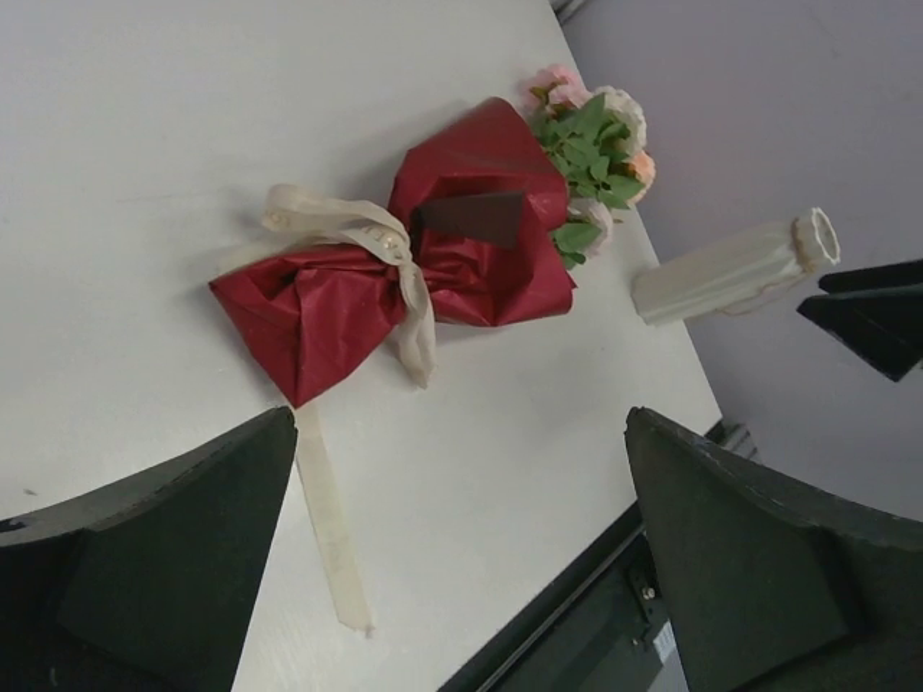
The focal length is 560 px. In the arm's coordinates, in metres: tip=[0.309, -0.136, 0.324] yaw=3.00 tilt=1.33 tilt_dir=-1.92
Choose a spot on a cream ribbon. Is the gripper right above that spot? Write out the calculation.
Cream ribbon: pixel (303, 219)
Spot straight below the gripper: (169, 512)
Gap right in the picture ≈ 0.040 m
Gap up in the picture ≈ 0.213 m
Picture right, in the arm's axes = (cos(yaw), sin(yaw)) = (cos(3.00), sin(3.00)) = (-0.990, 0.141)
Picture up, in the arm's axes = (-sin(yaw), cos(yaw)) = (-0.141, -0.990)
Move = gap right · picture right + gap up · picture up = 0.040 · (-0.990, 0.141) + 0.213 · (-0.141, -0.990) = (-0.070, -0.205) m
Goal = tip + move = (0.309, -0.136) + (-0.070, -0.205) = (0.239, -0.341) m
Distance to move = √((-0.070)² + (-0.205)²) = 0.217 m
Lined up (within 0.02 m)? 0.217 ≥ 0.02, so no
